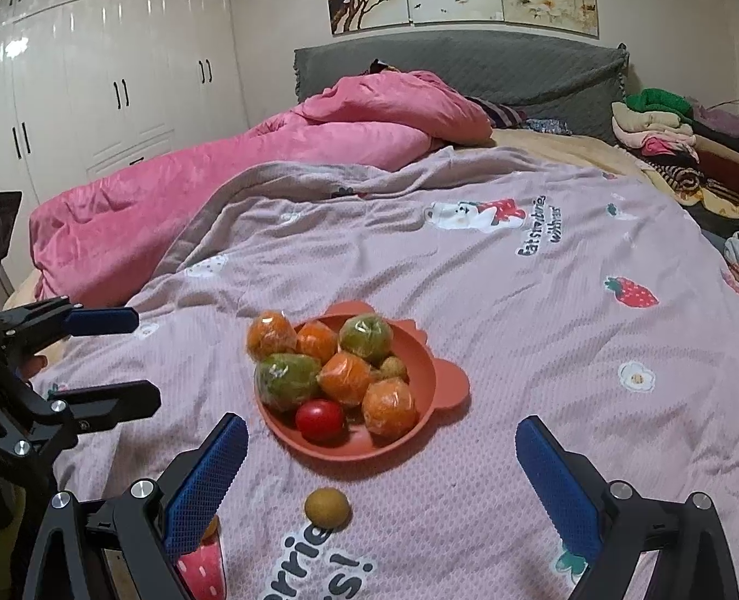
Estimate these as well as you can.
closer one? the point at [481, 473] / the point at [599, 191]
The point at [481, 473].

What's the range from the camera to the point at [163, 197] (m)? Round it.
Approximately 0.45m.

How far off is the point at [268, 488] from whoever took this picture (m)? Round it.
Approximately 0.19m.

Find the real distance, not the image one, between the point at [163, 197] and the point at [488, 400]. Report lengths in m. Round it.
Approximately 0.54m.

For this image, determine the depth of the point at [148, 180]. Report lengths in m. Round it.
Approximately 0.47m.

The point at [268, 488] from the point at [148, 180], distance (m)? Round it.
Approximately 0.54m.

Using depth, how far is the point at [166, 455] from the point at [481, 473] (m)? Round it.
Approximately 0.23m.

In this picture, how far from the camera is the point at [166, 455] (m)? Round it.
Approximately 0.21m.

